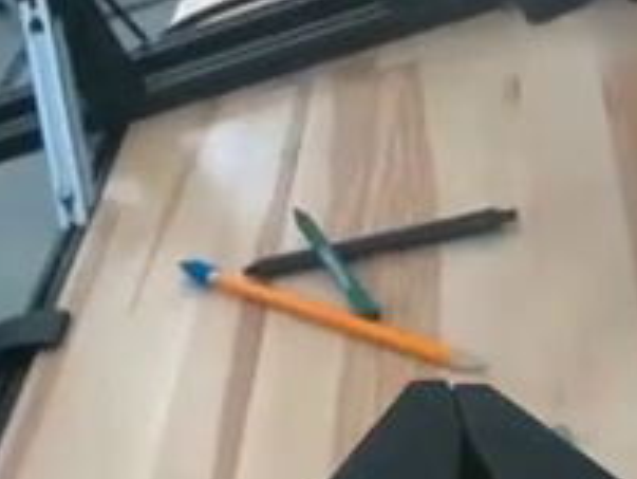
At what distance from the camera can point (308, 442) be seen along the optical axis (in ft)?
1.427

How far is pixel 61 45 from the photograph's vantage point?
2.234ft

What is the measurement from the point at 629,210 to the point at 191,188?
276mm

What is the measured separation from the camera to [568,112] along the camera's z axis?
53.4cm

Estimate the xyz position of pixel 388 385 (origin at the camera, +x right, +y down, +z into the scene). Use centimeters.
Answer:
(3.0, 6.3, 44.1)

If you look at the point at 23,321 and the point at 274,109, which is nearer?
the point at 23,321

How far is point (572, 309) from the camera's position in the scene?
16.93 inches

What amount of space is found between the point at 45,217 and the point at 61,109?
0.232 ft

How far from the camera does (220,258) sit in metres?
0.562

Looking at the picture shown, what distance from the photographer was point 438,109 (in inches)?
23.06

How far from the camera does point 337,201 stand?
1.834 feet

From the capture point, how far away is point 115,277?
59.0cm

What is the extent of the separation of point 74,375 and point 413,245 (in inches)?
7.41

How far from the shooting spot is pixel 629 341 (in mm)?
406

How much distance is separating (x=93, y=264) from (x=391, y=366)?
0.232 m

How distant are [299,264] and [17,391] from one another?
16.5 cm

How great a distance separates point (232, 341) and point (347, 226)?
86 mm

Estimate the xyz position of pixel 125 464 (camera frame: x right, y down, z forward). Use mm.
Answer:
(-88, 102, 471)

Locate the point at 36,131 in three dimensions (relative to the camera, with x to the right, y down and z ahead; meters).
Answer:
(-0.203, -0.078, 0.751)
